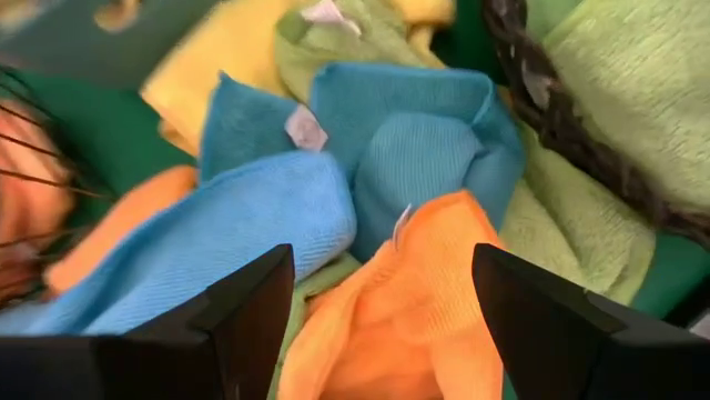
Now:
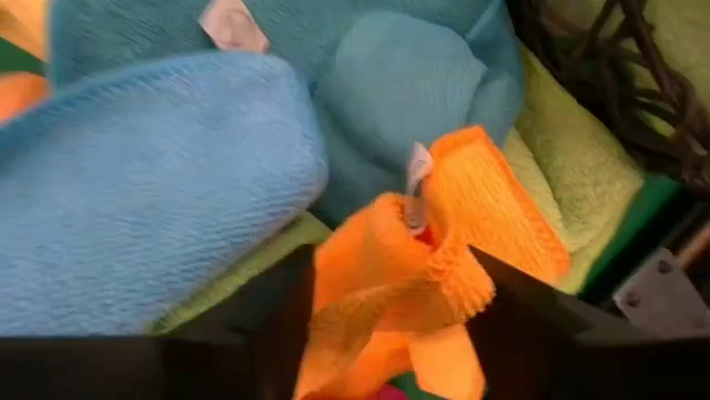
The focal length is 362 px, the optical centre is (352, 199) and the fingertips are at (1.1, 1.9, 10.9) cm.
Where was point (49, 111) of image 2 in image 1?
[197, 195]
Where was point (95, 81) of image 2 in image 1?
[223, 175]
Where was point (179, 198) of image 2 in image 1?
[265, 242]
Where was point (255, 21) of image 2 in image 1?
[320, 125]
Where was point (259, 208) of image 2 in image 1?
[310, 249]
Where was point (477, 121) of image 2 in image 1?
[470, 186]
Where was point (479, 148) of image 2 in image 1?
[463, 206]
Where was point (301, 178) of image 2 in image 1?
[336, 230]
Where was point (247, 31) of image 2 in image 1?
[314, 132]
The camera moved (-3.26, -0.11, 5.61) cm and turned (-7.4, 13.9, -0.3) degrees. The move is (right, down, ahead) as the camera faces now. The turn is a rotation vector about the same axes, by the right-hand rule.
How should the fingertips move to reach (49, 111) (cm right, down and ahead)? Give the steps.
Match in image 1: (197, 195)
Lens distortion: small
Corrected for the turn = (197, 195) rotated by (7.4, -13.9, 0.3) degrees = (76, 142)
Parallax in y = 142 − 111 = 31 px
Pixels from centre = 142 − 199 = -57 px
Depth = (focal length × move down − pixels from centre × move ahead) / parallax = (362 × (-0.11) − (-57) × 5.61) / 31 = (-39.82 − (-319.77)) / 31 = 279.95 / 31 = 9.0 cm
Right of the camera = (x − centre x) × depth / focal length = (49 − 352) × 9.0 / 362 = -7.5 cm
Down from the camera = (y − centre y) × depth / focal length = (111 − 199) × 9.0 / 362 = -2.2 cm
Offset = (right, down, depth) − fingertips = (-7.5, -2.2, 9.0) − (1.1, 1.9, 10.9) = (-8.6, -4.1, -1.9) cm
Would the fingertips close on that exact spot? no
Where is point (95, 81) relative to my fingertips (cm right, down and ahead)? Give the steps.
Match in image 1: (223, 175)
Lens distortion: small
Corrected for the turn = (223, 175) rotated by (7.4, -13.9, 0.3) degrees = (109, 120)
Parallax in y = 120 − 81 = 39 px
Pixels from centre = 120 − 199 = -79 px
Depth = (focal length × move down − pixels from centre × move ahead) / parallax = (362 × (-0.11) − (-79) × 5.61) / 39 = (-39.82 − (-443.19)) / 39 = 403.37 / 39 = 10.3 cm
Right of the camera = (x − centre x) × depth / focal length = (95 − 352) × 10.3 / 362 = -7.3 cm
Down from the camera = (y − centre y) × depth / focal length = (81 − 199) × 10.3 / 362 = -3.4 cm
Offset = (right, down, depth) − fingertips = (-7.3, -3.4, 10.3) − (1.1, 1.9, 10.9) = (-8.4, -5.3, -0.6) cm
Would the fingertips close on that exact spot? no
